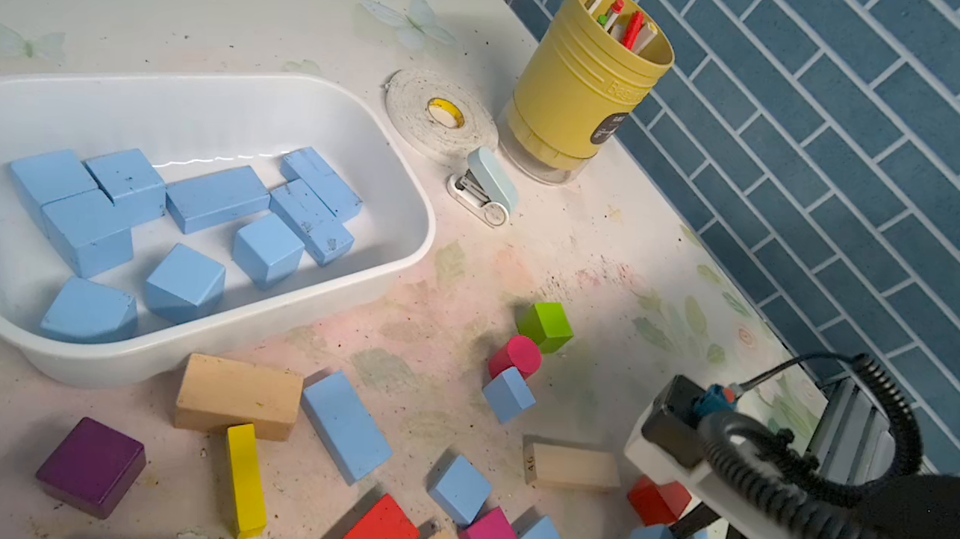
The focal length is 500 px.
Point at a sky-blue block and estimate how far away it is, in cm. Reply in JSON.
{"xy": [341, 419], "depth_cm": 30.2}
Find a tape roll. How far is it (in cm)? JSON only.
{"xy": [441, 118], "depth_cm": 51.9}
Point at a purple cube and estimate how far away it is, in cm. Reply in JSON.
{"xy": [92, 466], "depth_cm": 22.5}
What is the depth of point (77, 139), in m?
0.292
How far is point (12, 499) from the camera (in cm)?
22.8
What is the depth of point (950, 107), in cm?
51.3
